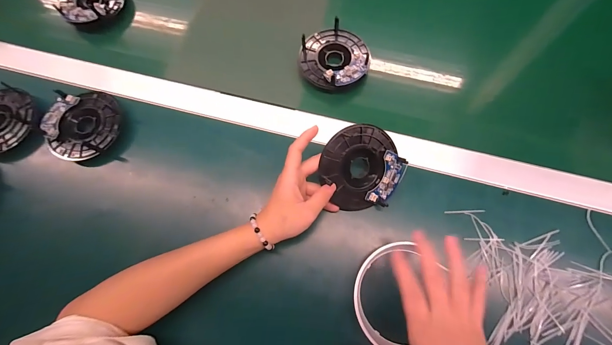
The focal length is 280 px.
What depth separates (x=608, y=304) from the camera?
1.004 feet

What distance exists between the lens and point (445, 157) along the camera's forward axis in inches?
14.33

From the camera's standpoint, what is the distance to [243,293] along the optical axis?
0.340m

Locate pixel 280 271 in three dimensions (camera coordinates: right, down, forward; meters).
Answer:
(-0.031, 0.121, 0.346)

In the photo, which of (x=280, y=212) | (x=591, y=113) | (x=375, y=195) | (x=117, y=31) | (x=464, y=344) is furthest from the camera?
(x=591, y=113)

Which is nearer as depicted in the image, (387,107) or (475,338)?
(475,338)

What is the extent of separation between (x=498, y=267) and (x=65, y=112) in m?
0.595

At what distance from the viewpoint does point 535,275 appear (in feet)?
1.045

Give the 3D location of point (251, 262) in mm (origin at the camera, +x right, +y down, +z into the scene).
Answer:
(-65, 109, 342)

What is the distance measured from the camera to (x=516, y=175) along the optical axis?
1.169 feet

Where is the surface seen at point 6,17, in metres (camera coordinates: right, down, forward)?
(-0.595, -0.307, 0.579)

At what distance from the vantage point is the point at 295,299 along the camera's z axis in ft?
1.121

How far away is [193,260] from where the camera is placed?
0.305 metres

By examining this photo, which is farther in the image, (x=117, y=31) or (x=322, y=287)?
(x=117, y=31)

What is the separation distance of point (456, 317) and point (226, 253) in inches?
9.12

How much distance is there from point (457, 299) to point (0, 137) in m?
0.602

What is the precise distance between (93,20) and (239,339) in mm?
521

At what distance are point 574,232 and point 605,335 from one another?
112 mm

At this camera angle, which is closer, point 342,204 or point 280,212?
point 280,212

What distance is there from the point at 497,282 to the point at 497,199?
0.329 ft

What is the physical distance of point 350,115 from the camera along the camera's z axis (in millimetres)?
440

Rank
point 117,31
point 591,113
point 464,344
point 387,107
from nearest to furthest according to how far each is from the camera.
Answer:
point 464,344
point 387,107
point 117,31
point 591,113

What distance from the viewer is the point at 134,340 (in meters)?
0.278
